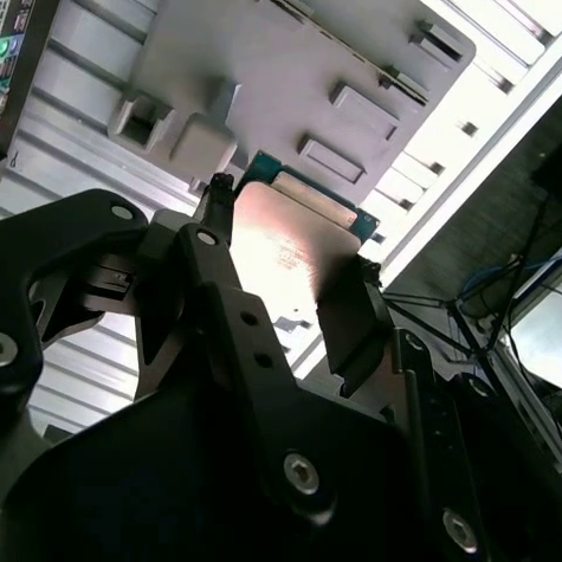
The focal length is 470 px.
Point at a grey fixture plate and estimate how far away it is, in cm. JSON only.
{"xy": [291, 64], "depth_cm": 35.5}
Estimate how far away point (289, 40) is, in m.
0.347
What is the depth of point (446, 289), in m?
1.492
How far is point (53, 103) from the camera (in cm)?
37.9
